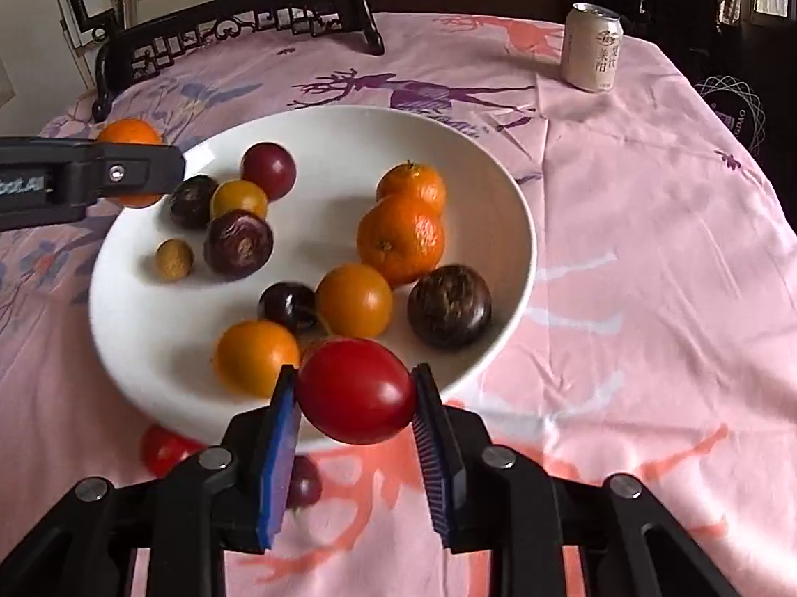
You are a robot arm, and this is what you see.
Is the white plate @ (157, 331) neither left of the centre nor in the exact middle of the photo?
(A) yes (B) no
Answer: B
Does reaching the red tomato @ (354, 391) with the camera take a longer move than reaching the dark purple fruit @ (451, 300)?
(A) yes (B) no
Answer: B
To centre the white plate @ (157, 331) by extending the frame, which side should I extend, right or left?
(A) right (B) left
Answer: B
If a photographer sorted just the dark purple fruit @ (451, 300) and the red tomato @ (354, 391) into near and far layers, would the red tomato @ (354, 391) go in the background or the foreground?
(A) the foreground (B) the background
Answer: A
